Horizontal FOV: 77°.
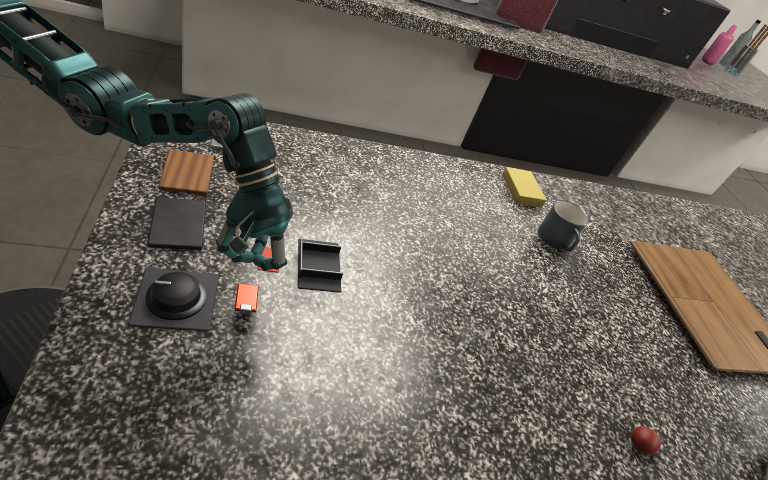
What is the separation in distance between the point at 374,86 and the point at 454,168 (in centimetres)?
184.8

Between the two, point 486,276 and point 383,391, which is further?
point 486,276

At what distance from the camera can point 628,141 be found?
11.935ft

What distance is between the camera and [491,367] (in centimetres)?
96.3

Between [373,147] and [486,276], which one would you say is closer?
[486,276]

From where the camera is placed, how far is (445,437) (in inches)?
32.60

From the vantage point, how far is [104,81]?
2.427 feet

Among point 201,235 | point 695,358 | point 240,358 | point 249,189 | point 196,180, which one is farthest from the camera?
point 695,358

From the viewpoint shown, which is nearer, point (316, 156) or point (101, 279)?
point (101, 279)

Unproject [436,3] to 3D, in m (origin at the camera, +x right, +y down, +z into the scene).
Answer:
(0.280, -1.262, 2.586)

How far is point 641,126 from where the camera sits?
3553 mm

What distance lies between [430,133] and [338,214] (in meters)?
2.399

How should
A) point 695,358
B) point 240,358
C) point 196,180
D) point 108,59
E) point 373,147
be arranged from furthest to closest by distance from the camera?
point 108,59 > point 373,147 > point 695,358 > point 196,180 > point 240,358

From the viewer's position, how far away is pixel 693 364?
114.0 cm

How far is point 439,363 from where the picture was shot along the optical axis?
934 millimetres

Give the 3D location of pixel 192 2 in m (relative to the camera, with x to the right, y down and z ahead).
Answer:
(-1.046, -1.297, 2.648)

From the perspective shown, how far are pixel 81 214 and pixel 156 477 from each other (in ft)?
6.055

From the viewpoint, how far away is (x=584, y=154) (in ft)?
12.069

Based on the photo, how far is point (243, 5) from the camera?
2.688m

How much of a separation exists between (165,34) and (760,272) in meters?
3.613

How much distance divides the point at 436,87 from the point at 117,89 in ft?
8.686

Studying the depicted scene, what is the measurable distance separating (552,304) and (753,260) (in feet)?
3.018

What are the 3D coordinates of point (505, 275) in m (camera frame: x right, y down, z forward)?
(0.294, 0.086, 1.175)
